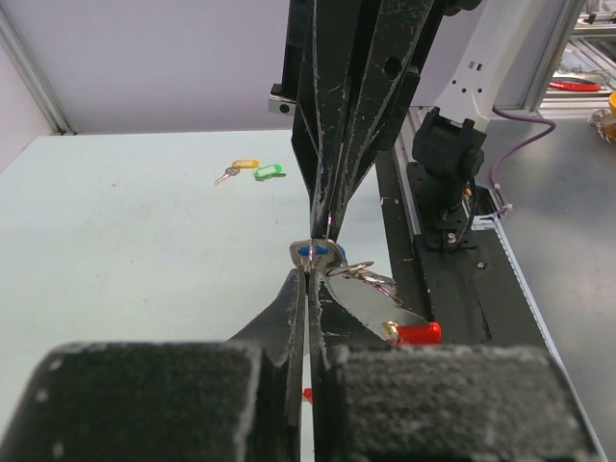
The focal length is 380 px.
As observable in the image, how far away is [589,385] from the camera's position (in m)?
0.384

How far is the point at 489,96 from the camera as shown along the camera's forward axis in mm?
452

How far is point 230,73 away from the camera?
0.774 metres

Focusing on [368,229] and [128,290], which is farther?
[368,229]

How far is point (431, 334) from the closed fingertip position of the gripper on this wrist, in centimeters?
7.9

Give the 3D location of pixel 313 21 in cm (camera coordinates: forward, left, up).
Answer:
(17.4, -0.1, 9.9)

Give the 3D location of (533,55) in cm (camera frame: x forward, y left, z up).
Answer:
(73.4, -43.8, 35.2)

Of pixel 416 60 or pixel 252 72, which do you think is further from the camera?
pixel 252 72

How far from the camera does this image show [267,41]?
72.8 centimetres

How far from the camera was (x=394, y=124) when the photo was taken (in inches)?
7.30

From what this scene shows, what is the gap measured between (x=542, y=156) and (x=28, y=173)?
95.5 cm

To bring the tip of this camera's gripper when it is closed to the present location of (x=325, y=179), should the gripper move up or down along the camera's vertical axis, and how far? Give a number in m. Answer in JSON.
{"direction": "up", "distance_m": 0.042}

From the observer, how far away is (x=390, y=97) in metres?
0.169

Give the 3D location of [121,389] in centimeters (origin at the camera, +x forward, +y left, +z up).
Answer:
(3.2, 1.7, -1.4)

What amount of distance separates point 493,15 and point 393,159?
0.293 metres

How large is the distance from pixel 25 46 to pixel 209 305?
69.6 cm

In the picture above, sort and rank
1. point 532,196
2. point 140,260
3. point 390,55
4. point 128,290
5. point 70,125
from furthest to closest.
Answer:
point 70,125 > point 532,196 > point 140,260 > point 128,290 > point 390,55

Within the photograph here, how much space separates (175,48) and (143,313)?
0.544 metres

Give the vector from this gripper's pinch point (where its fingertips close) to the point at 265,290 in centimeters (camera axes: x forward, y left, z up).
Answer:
(34.4, 5.9, -5.6)

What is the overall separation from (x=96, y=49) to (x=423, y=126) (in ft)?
2.207

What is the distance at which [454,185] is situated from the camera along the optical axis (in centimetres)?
53.0

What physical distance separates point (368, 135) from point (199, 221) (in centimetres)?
46.7

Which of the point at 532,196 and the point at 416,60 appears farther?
the point at 532,196

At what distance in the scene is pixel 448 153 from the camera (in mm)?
482

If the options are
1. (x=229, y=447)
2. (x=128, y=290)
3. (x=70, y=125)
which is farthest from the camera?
(x=70, y=125)

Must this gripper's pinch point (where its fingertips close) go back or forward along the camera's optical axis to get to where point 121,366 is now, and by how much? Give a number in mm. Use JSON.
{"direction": "back", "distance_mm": 116}

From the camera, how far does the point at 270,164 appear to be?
27.36 inches
